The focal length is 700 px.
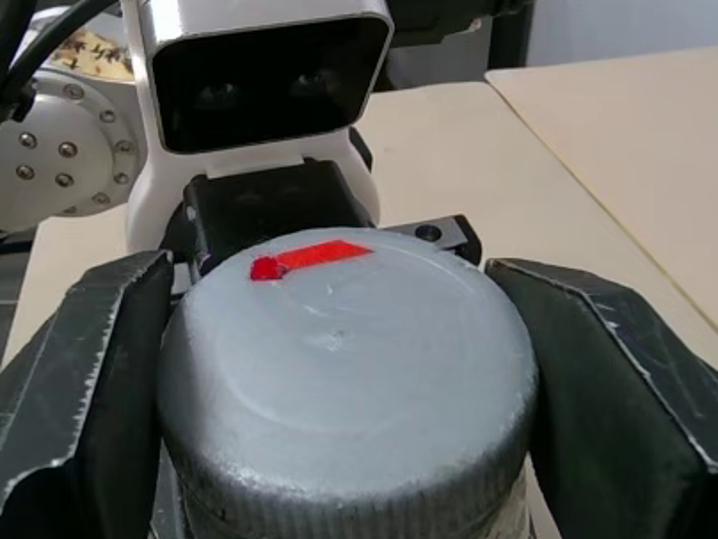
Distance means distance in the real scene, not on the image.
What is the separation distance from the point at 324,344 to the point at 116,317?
0.025 meters

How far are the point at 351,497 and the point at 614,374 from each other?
1.13 inches

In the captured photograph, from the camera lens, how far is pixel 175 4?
0.356ft

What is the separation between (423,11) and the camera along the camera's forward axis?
13.5cm

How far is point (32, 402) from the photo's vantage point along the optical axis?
0.203ft

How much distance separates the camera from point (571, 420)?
0.082 m

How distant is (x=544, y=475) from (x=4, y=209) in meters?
0.192

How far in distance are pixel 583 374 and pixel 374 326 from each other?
0.080 feet

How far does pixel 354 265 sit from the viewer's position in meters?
0.098

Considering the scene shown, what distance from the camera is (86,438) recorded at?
60mm

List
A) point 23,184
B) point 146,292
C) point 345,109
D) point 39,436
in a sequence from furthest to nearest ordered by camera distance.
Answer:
point 23,184 → point 345,109 → point 146,292 → point 39,436

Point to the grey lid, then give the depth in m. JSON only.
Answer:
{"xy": [347, 369], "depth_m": 0.083}

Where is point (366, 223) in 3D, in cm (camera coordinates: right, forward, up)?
(0.2, 16.2, 1.1)

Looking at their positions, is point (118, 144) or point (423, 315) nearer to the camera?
point (423, 315)

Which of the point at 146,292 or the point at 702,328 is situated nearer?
the point at 146,292

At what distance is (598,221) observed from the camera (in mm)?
491

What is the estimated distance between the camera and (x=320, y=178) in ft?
0.522

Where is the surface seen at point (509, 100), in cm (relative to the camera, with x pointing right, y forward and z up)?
(13.3, 63.5, 15.1)
